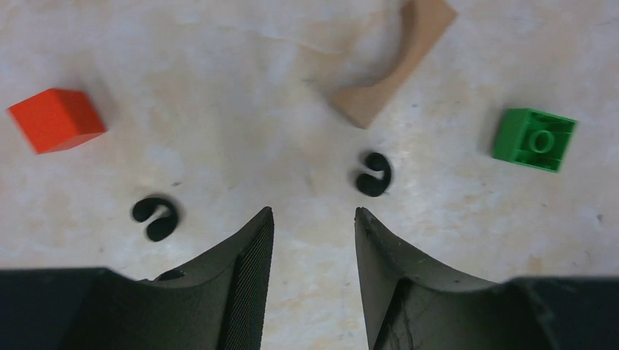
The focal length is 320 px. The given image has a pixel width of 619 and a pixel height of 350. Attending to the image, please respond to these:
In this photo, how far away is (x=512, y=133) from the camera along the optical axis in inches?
7.23

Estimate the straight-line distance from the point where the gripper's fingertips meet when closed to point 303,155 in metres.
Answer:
0.054

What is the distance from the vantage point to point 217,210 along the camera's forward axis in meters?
0.195

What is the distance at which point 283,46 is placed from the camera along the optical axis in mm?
179

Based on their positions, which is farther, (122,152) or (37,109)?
(122,152)

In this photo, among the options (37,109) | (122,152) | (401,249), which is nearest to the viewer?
(401,249)

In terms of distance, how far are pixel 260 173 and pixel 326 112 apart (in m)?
0.054

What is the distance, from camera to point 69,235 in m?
0.191

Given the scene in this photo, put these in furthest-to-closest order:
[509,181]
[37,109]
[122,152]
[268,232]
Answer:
[509,181], [122,152], [37,109], [268,232]

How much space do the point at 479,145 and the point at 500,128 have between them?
0.055 feet

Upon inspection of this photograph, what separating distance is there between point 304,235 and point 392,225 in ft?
0.189

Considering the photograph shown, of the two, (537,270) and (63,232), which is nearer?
(63,232)

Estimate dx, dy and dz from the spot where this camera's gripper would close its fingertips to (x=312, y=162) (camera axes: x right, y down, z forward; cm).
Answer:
(-0.1, -2.7, 4.5)

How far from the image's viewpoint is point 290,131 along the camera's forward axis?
18.9 centimetres

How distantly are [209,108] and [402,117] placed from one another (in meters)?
0.115

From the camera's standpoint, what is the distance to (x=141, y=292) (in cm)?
3.9

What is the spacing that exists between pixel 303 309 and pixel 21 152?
0.195m

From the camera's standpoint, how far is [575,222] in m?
0.218

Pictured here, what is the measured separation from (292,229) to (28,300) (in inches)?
6.76

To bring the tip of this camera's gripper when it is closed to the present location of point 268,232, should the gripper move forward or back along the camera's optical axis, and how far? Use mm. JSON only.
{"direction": "back", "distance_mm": 29}

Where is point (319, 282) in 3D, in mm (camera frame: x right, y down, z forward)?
(3, 72, 211)

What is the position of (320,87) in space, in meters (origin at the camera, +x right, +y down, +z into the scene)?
(0.004, -0.051, 0.185)

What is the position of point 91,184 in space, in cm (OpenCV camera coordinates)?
(-13.3, 0.6, 18.6)

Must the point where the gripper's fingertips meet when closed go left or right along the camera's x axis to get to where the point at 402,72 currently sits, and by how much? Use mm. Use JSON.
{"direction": "right", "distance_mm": 46}

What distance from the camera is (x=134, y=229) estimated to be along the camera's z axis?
19.3cm

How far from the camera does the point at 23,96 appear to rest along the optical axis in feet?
0.568

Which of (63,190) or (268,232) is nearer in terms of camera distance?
(268,232)
